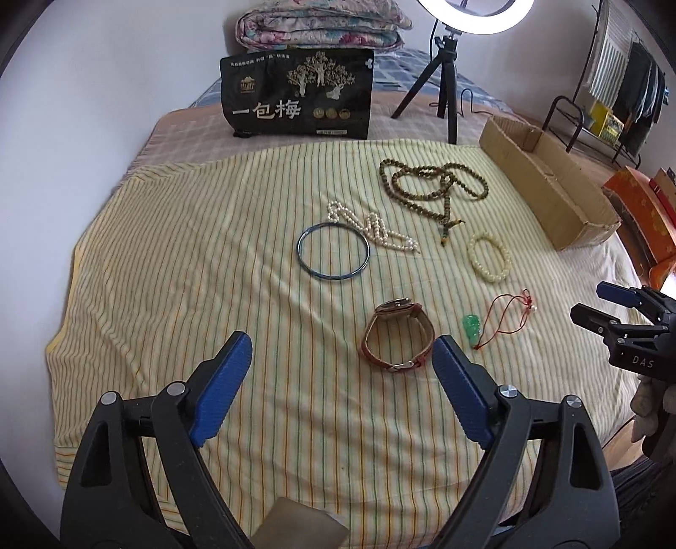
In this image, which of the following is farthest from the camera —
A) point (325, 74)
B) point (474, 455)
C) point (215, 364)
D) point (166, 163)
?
point (166, 163)

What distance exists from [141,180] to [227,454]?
395 millimetres

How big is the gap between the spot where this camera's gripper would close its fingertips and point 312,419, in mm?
91

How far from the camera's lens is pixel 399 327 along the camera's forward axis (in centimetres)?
21.2

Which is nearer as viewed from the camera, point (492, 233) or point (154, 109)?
point (492, 233)

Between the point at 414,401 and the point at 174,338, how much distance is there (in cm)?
21.2

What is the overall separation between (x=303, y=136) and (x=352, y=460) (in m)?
0.420

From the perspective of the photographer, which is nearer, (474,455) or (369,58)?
(474,455)

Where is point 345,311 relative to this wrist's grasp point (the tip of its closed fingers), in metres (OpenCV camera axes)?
(0.006, 0.004, 0.088)

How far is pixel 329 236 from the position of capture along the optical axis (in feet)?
0.856

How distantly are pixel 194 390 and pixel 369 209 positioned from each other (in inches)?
9.95

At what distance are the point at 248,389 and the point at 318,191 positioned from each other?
8.80 inches

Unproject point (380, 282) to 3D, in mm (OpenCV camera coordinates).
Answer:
(37, 15, 234)

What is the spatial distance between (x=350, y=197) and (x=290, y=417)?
9.25 inches

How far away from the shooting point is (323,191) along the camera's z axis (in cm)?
29.7

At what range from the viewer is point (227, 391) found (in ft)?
0.266

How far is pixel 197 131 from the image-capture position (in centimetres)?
40.2

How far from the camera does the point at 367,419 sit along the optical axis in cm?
17.1

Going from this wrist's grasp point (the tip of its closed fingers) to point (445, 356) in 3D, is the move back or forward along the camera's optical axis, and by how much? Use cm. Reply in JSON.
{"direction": "back", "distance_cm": 3.6}

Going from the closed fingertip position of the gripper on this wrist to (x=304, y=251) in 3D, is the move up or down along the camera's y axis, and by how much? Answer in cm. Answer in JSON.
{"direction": "up", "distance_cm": 4.8}

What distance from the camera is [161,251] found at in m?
0.243

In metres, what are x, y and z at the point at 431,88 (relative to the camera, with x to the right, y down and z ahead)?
(0.283, -0.543, 0.622)

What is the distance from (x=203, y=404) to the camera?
63 millimetres

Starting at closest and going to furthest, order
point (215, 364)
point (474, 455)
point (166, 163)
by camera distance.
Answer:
point (215, 364) < point (474, 455) < point (166, 163)

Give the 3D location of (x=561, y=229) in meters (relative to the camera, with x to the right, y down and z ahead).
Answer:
(0.288, -0.047, 0.242)

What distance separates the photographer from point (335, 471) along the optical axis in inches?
5.78

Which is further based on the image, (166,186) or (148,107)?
(148,107)
